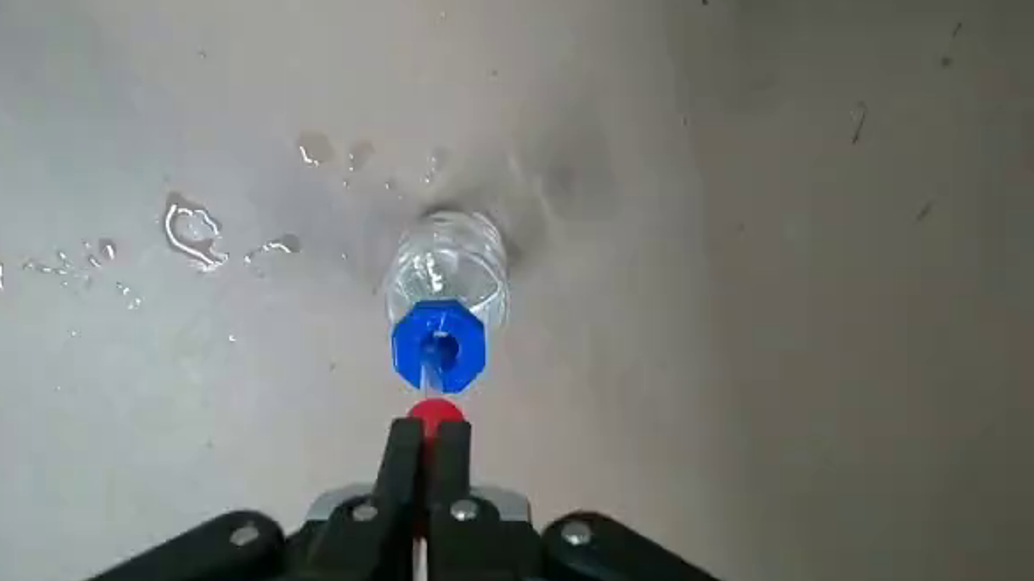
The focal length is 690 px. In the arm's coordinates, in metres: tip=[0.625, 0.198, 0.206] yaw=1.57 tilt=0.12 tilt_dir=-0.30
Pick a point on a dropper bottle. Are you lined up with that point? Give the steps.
Dropper bottle: pixel (443, 292)
Spot straight below the gripper: (462, 277)
Error right in the image: about -0.007 m
Error up in the image: about -0.004 m
Image right, in the arm's axes = (cos(yaw), sin(yaw)) = (cos(1.57), sin(1.57)) = (0.001, 1.000)
Image up, in the arm's axes = (-sin(yaw), cos(yaw)) = (-1.000, 0.001)
Move = error right * image right + error up * image up = -0.007 * (0.001, 1.000) + (-0.004) * (-1.000, 0.001) = (0.004, -0.007) m
New position = tip + move = (0.625, 0.198) + (0.004, -0.007) = (0.629, 0.191) m
Distance to move = sqrt(0.004^2 + (-0.007)^2) = 0.008 m
Lined up (within 0.02 m)? 0.008 < 0.02, so yes
